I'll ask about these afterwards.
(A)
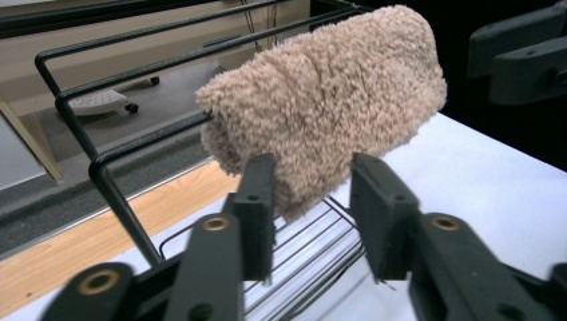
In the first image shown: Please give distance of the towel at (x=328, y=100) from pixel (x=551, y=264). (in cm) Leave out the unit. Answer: 41
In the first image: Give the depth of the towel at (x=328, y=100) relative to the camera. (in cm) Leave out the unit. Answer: 11
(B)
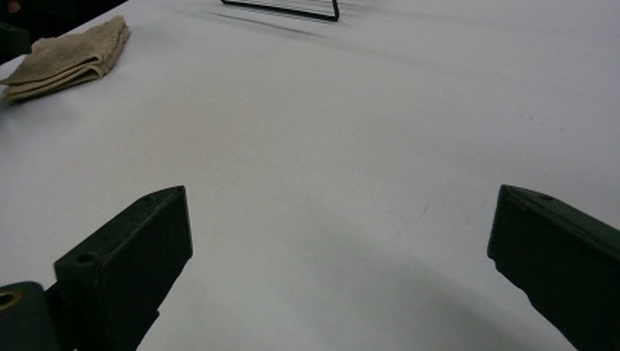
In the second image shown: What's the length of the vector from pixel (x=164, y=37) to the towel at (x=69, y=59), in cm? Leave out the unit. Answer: 11
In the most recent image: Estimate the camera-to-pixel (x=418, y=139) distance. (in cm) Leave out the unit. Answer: 18
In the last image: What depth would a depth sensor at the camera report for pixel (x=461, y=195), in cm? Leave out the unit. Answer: 15
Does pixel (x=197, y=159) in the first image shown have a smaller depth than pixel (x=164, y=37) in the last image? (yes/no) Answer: No.
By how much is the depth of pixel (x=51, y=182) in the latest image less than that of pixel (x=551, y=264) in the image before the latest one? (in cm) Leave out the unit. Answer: 10
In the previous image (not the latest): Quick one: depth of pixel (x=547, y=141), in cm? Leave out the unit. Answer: 103
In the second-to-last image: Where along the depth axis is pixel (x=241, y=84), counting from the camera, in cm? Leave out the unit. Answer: 11
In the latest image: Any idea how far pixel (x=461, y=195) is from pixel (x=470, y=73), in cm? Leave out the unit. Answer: 10
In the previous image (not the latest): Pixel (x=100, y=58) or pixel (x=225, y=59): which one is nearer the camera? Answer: pixel (x=100, y=58)
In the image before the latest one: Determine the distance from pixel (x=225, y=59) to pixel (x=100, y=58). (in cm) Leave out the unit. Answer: 95
